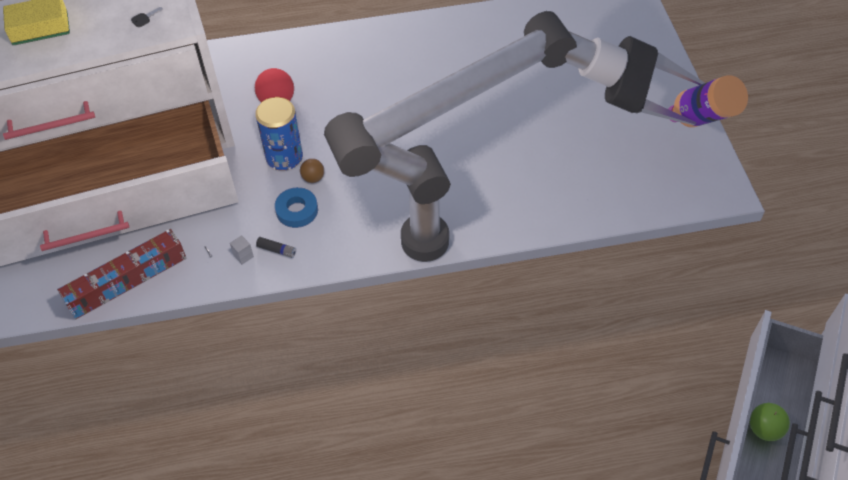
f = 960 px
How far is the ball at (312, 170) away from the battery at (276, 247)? 0.15 metres
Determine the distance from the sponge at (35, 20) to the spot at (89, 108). 0.15 metres
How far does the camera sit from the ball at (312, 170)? 1.62 metres
